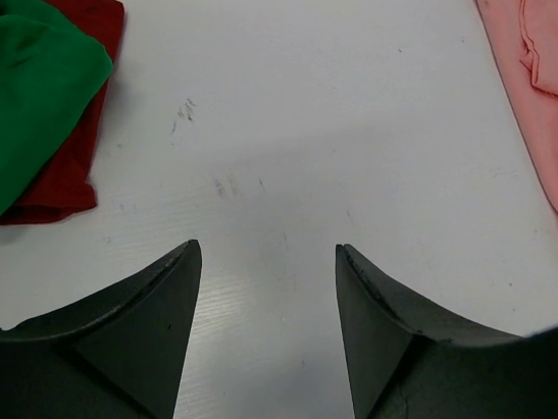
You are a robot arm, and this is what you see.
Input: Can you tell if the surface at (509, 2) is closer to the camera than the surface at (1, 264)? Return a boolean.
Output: false
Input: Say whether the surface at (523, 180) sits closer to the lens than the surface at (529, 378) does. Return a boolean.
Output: false
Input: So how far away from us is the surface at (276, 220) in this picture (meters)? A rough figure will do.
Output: about 0.36 m
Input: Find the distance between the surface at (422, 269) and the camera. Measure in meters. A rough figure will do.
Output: about 0.36 m
